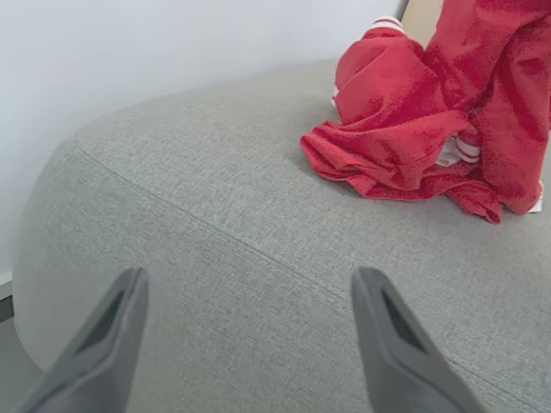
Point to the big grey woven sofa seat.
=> 244,212
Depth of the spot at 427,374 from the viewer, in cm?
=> 9.6
